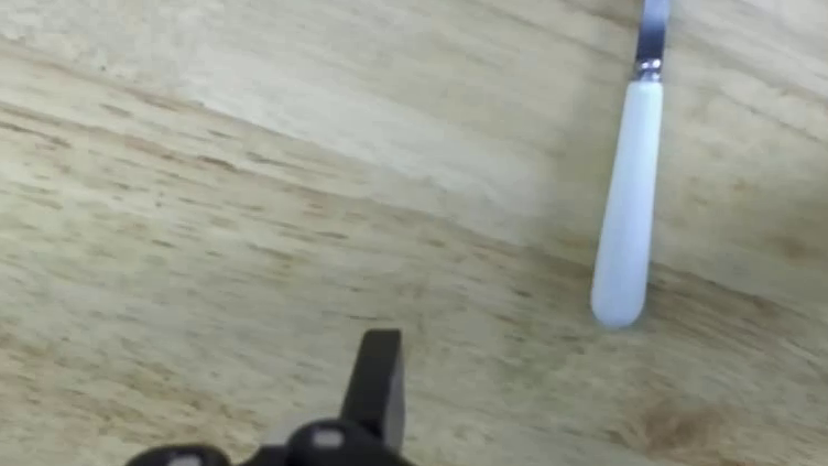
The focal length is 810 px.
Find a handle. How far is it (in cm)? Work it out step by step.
Pixel: (623, 251)
Opposite edges: (613, 327), (647, 82)
Size in pixels = √((647 - 613)² + (327 - 82)²) = 247 px
Physical size ≈ 6.1 cm
Depth = focal length × physical size / size in pixels = 810 × 6.1 / 247 = 20.0 cm
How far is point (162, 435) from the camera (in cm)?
21.4
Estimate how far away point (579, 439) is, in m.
0.222
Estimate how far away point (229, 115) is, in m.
0.191
